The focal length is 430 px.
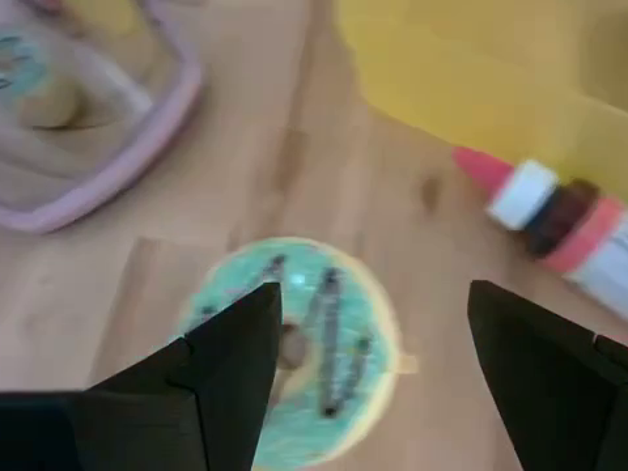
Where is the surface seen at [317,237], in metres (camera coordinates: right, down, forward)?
(0.002, 0.001, 0.189)

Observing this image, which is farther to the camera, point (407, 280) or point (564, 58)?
point (564, 58)

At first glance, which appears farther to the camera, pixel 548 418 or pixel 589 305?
pixel 589 305

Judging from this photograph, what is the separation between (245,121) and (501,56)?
13.1cm

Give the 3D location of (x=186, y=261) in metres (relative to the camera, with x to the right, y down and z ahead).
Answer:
(-0.056, 0.011, 0.194)

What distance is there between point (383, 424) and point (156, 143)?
0.149m

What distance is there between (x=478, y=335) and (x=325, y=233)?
0.100m

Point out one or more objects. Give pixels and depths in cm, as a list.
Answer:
- red-pink bottle (620, 262): 14.6 cm

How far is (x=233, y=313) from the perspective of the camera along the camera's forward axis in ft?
0.284

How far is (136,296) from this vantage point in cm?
19.2

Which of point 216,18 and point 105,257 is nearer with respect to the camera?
point 105,257

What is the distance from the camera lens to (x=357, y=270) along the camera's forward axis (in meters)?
0.156

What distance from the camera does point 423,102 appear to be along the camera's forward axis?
0.576 ft

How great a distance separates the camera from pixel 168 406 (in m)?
0.052

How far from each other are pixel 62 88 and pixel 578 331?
235mm

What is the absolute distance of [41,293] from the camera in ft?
0.646

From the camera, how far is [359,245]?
186 mm

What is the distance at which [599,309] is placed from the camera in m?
0.166
